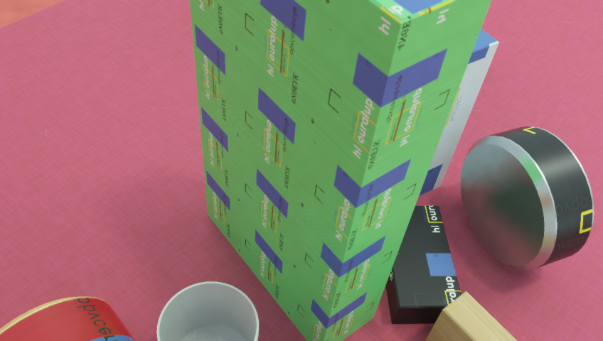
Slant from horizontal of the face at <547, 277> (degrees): 0°
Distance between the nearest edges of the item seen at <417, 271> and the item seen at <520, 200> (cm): 2.2 centimeters
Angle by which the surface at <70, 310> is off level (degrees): 32°
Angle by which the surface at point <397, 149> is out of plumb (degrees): 0°
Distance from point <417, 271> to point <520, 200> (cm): 7.2 centimeters
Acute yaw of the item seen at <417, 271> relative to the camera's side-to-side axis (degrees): 87°
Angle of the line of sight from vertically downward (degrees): 41°
